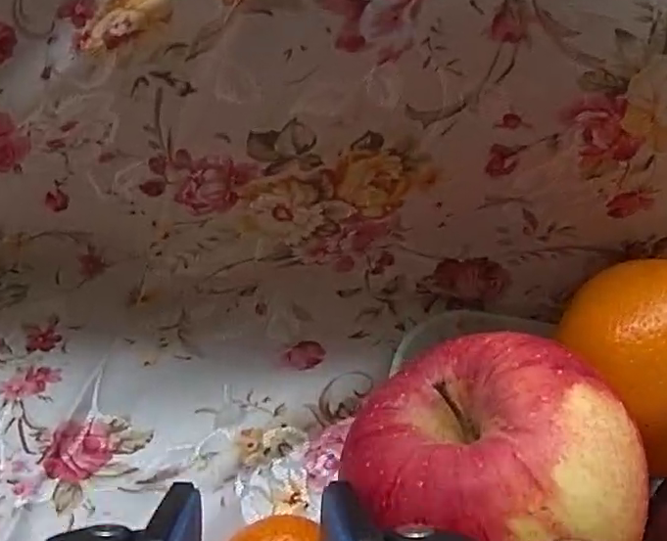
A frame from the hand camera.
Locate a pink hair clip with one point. No pink hair clip in this image.
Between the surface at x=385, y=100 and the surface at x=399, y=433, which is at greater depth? The surface at x=385, y=100.
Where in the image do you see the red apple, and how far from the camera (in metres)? x=498, y=449, 0.15 metres
